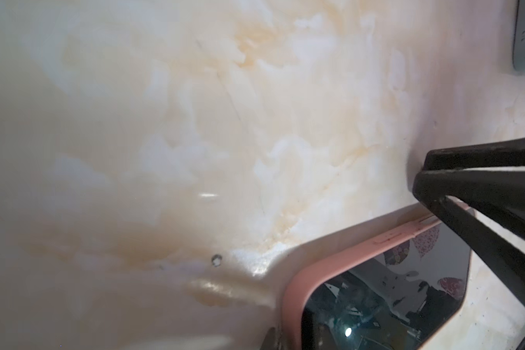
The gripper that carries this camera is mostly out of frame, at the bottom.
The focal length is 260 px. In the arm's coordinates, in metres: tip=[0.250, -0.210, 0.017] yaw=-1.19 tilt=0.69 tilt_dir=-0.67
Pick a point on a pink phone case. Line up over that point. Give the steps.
Pink phone case: at (316, 274)
Going straight down, the gripper lands at: (294, 345)
Gap right in the image ≈ 0.012 m
Gap up in the image ≈ 0.021 m
Image right, in the arm's axes = (cos(yaw), sin(yaw)) = (cos(-1.19), sin(-1.19)) = (0.372, -0.928)
Image up, in the arm's axes = (-sin(yaw), cos(yaw)) = (0.928, 0.372)
Move = gap right × image right + gap up × image up = 0.012 × (0.372, -0.928) + 0.021 × (0.928, 0.372) = (0.024, -0.003) m
Target = tip + move = (0.250, -0.210) + (0.024, -0.003) = (0.274, -0.213) m
Distance to move = √(0.024² + (-0.003)²) = 0.024 m
Lined up to begin with (within 0.02 m)? 0.024 ≥ 0.02, so no
